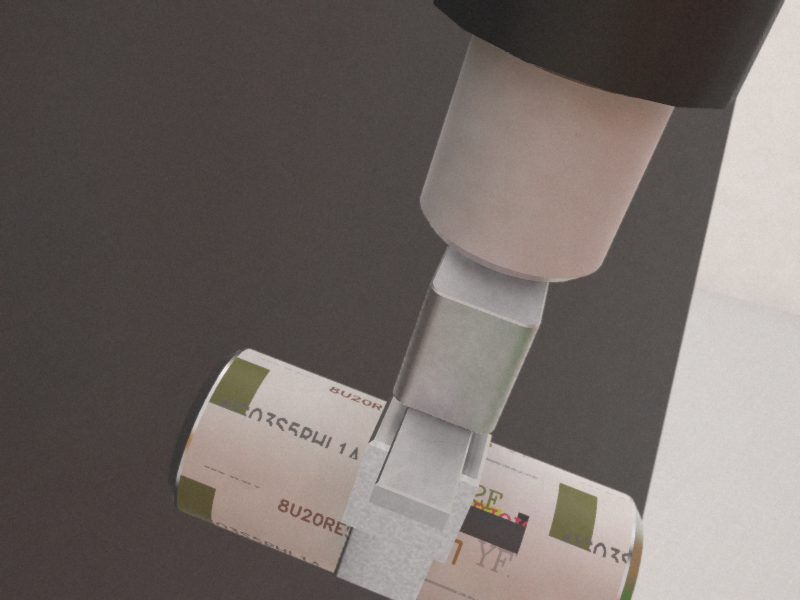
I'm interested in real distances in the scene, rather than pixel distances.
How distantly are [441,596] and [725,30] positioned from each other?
16.3 cm

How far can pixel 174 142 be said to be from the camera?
0.313 meters

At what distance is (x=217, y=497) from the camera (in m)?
0.242

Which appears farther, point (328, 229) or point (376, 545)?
point (328, 229)

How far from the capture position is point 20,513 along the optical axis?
1.010 ft

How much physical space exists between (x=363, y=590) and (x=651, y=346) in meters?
0.445

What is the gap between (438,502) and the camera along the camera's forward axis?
0.173 m

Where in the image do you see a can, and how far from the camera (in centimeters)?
[303, 463], 23.8 centimeters

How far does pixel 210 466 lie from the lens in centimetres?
24.0

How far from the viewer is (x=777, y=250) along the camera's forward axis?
10.050 feet

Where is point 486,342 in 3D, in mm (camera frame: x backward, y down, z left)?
(-183, 9, -18)

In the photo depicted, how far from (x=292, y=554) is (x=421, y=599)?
0.040 metres

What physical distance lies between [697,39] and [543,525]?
0.449 feet

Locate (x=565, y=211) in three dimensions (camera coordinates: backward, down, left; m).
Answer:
(-0.184, -0.019, -0.036)

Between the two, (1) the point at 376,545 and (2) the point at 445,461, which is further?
(1) the point at 376,545

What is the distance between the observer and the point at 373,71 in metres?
0.390

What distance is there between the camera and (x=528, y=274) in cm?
19.2

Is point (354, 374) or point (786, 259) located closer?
point (354, 374)
